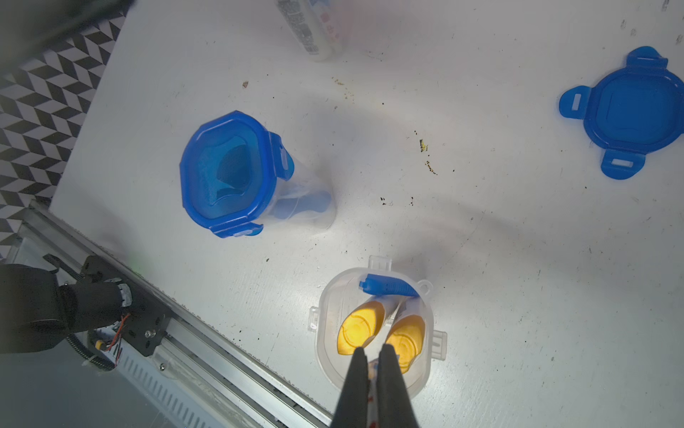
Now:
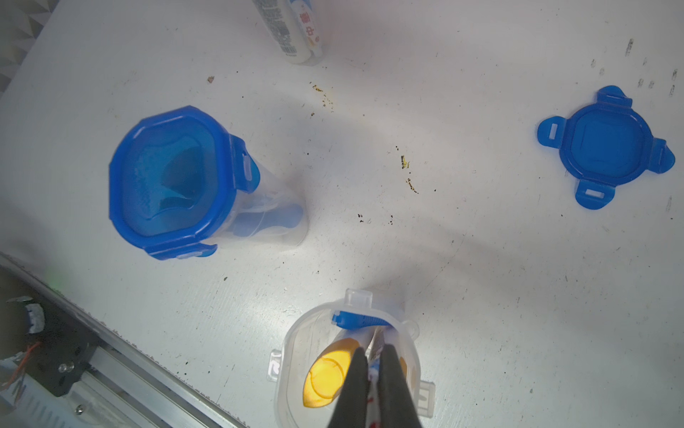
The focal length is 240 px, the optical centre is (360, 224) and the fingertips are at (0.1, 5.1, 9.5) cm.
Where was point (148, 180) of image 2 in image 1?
[207, 175]
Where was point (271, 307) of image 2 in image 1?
[307, 284]
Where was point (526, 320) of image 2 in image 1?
[547, 292]
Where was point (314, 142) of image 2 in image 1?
[338, 134]
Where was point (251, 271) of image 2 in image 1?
[288, 252]
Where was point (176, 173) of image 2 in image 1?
[228, 168]
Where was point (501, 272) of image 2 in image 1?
[522, 246]
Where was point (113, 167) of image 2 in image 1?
[182, 165]
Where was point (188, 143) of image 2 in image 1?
[237, 141]
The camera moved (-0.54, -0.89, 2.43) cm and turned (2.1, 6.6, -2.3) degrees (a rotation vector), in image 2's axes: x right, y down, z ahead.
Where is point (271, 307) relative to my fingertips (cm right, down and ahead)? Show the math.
Match in image 1: (307, 284)
Lens distortion: small
Without the rotation = (307, 284) rotated by (-2.1, -6.6, 2.3) degrees = (274, 293)
Disparity in y = 293 - 307 = -14 px
Pixels from centre = 293 - 224 = 69 px
Depth = (focal length * move down - pixels from centre * move ahead) / disparity = (240 * (-0.89) - 69 * 2.43) / (-14) = (-213.6 - 167.67) / (-14) = -381.27 / (-14) = 27.2 cm
Right of the camera ≈ -10.2 cm
Down from the camera ≈ 8.9 cm
From the fingertips = (right, down, depth) - fingertips = (-10.2, 8.9, 27.2) - (0.1, 5.1, 9.5) = (-10.3, 3.8, 17.7) cm
Between the fingers? no
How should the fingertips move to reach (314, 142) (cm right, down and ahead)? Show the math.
Match in image 1: (338, 134)
Lens distortion: small
Without the rotation = (338, 134) rotated by (-2.1, -6.6, 2.3) degrees = (314, 141)
Disparity in y = 141 - 142 = -1 px, too small to triangulate
Depth ≈ 29.7 cm
Right of the camera ≈ -5.8 cm
Down from the camera ≈ -9.5 cm
From the fingertips = (right, down, depth) - fingertips = (-5.8, -9.5, 29.7) - (0.1, 5.1, 9.5) = (-5.9, -14.6, 20.2) cm
Between the fingers? no
